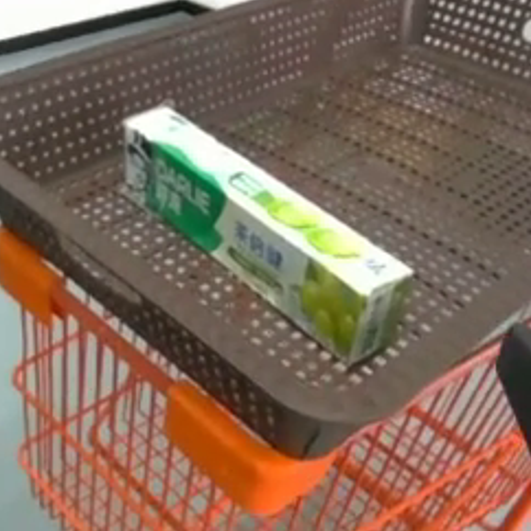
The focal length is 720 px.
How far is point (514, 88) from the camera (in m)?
0.64
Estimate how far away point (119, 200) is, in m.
0.53
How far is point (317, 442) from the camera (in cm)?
34.3
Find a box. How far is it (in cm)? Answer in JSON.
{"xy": [323, 275], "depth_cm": 39.6}
